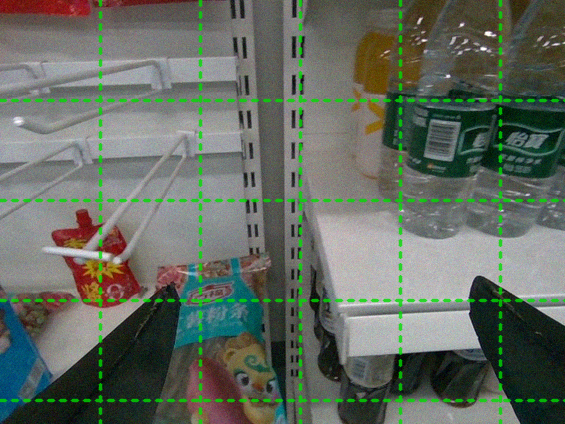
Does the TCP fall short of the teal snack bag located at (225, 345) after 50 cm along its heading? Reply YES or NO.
NO

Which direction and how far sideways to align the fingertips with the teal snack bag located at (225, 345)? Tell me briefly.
Around 9.3 cm left.

